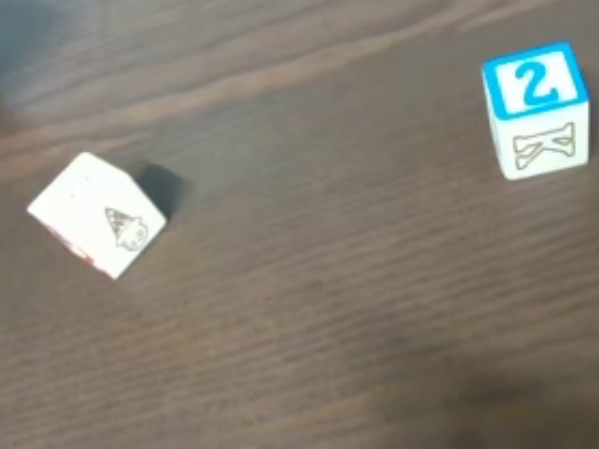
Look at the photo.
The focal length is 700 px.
In this image, the depth of the cube at column 535, row 89 is roughly 9 inches.
